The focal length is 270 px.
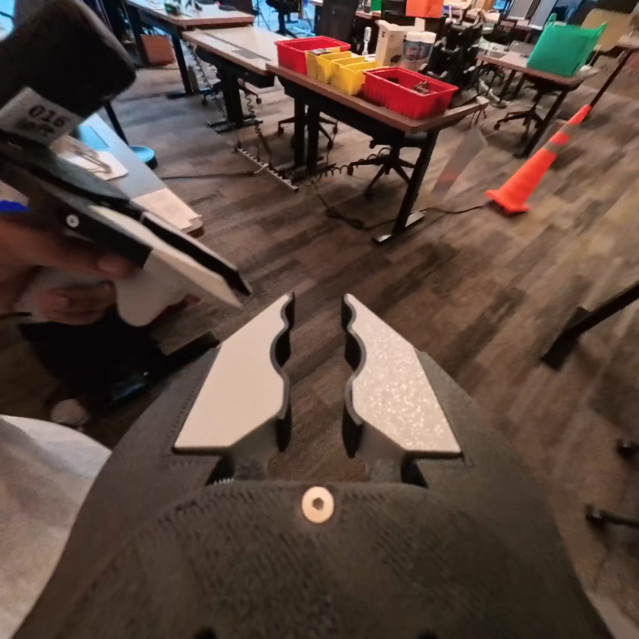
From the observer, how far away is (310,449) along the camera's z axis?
114.5 cm

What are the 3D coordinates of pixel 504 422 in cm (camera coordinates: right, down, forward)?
(86.9, 48.7, 126.2)

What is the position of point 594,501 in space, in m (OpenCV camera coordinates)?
(1.124, 0.743, 1.097)

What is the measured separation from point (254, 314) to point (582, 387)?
1.786 m

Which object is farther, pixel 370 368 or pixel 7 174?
pixel 7 174

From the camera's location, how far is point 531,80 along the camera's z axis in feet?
9.372

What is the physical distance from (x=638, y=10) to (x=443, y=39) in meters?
4.991

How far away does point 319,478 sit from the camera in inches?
42.67

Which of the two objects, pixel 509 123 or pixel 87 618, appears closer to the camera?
pixel 87 618

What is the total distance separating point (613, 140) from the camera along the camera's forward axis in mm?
3475

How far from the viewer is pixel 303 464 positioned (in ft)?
3.635

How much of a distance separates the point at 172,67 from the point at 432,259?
489.0 cm

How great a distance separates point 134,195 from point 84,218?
3.310ft

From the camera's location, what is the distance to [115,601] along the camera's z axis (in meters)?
0.039

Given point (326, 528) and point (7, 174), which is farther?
point (7, 174)

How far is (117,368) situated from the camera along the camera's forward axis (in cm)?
114.4

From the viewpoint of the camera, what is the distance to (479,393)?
1337 millimetres
